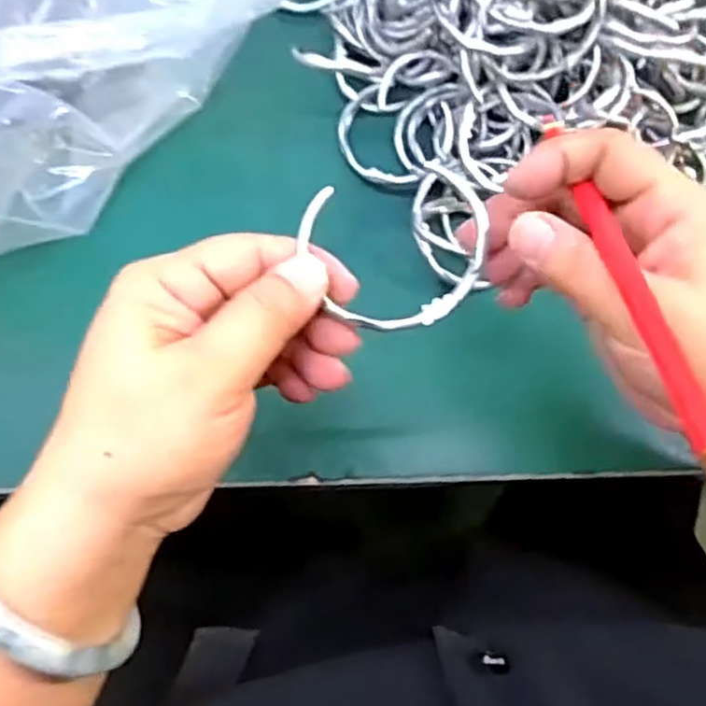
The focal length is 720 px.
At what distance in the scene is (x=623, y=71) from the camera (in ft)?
1.144

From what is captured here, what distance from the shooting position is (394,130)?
383 mm

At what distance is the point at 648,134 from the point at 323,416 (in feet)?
0.738

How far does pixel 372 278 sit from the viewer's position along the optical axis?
1.167ft

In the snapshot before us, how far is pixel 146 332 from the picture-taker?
21.4 cm

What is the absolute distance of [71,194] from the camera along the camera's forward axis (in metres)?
0.380

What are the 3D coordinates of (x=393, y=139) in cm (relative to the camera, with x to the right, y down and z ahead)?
(2.3, -11.8, 38.4)

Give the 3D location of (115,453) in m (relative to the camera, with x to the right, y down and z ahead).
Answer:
(-0.067, 0.027, 0.210)

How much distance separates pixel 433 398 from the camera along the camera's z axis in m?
0.356

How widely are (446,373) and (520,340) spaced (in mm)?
40

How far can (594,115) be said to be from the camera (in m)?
0.335

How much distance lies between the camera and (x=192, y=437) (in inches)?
8.31

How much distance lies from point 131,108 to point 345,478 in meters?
0.229

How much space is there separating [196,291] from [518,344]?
18.1cm

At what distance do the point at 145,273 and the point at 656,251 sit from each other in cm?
16.8

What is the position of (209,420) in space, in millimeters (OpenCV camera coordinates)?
(-41, 19, 213)

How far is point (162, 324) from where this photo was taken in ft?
0.718

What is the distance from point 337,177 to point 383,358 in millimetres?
105
